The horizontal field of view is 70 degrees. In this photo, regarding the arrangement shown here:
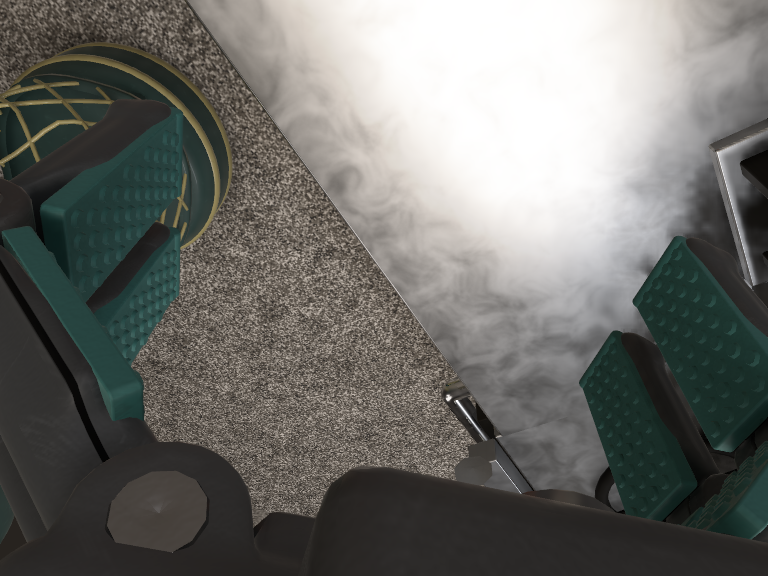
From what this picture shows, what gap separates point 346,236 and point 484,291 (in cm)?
100.8

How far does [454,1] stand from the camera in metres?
0.54

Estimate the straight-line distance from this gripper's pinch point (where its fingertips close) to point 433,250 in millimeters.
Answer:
583

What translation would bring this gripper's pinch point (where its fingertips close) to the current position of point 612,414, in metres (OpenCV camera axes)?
(0.050, 0.037, 0.000)

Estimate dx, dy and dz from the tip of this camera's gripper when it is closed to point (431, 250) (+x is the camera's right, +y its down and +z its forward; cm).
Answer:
(5.5, -4.3, 57.9)

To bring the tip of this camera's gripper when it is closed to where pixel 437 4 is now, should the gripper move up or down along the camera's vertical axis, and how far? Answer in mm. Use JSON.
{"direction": "up", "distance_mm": 275}

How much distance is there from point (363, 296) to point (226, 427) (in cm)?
94.5

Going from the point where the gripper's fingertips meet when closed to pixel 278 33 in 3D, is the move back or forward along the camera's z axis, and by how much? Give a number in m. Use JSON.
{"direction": "forward", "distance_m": 0.431}

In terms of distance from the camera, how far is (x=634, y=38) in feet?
1.80

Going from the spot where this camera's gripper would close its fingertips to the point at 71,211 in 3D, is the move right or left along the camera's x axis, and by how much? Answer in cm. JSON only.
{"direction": "left", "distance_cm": 5.3}

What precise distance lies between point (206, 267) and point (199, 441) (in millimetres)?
957

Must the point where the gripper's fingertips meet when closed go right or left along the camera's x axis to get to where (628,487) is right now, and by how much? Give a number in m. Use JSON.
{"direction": "right", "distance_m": 0.048}

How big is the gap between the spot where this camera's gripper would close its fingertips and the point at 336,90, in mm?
511

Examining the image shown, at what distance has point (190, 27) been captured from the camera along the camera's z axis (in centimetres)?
137.0

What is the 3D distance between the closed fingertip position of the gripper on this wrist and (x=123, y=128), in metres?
0.07

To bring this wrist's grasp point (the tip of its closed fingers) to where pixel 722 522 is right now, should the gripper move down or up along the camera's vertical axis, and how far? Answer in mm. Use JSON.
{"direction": "down", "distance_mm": 35}

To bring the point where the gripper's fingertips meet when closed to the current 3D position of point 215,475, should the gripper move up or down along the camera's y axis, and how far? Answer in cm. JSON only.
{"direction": "down", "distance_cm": 2.3}

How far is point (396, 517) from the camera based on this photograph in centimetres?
2.7

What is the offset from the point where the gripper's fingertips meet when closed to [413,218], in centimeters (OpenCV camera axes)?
(3.1, -8.2, 55.2)

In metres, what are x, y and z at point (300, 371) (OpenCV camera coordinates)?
(-0.318, 0.318, 2.087)
